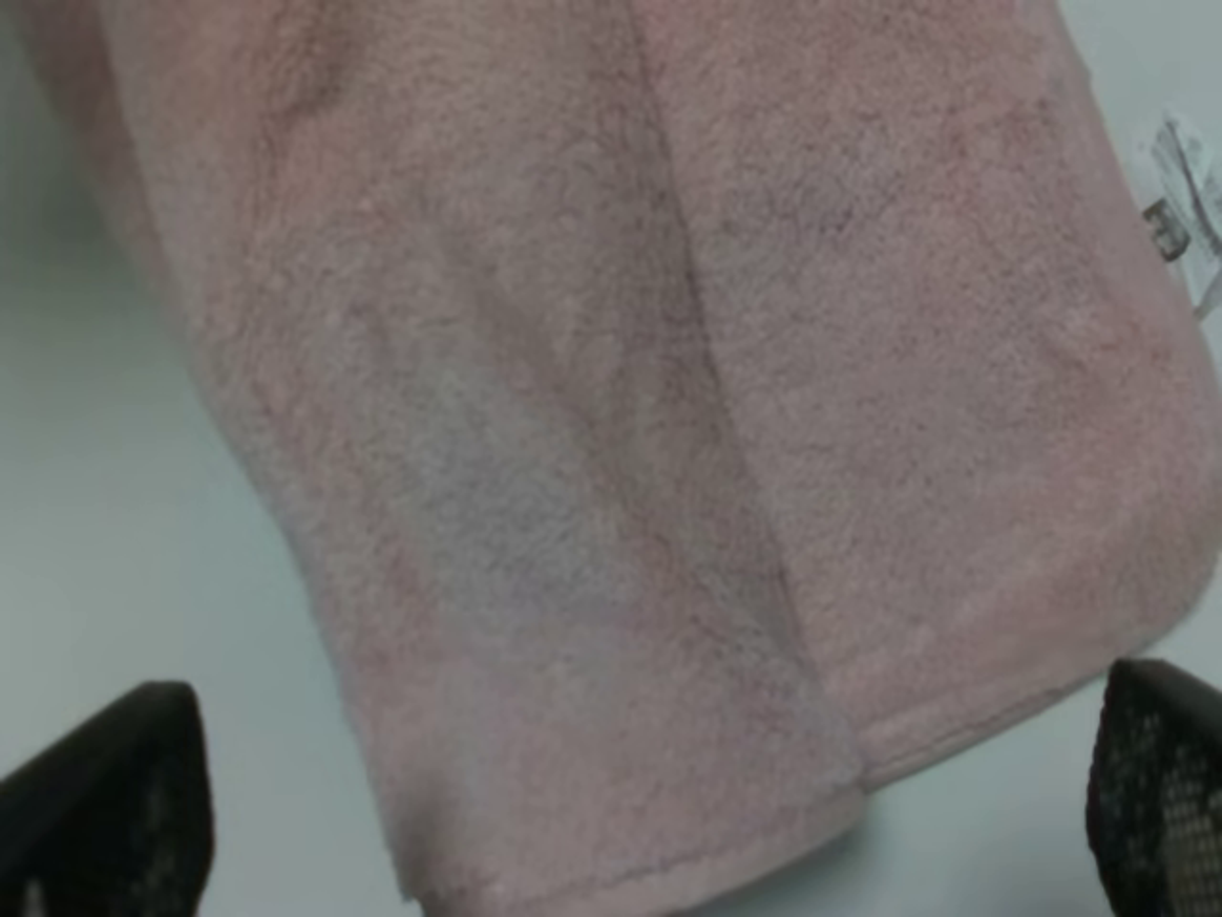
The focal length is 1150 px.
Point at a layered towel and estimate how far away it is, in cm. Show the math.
Pixel: (669, 423)
Edge pixels: (260, 494), (1098, 115)
Size in the image = sqrt((1098 - 260)^2 + (494 - 115)^2) = 920 px
True size ≈ 16.0 cm
Distance from the camera = focal length * true size / size in the image = 1150 * 16.0 / 920 = 20.0 cm
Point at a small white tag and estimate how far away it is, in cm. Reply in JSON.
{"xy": [1184, 213], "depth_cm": 21.0}
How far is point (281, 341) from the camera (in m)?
0.18
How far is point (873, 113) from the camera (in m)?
0.20
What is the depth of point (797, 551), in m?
0.21
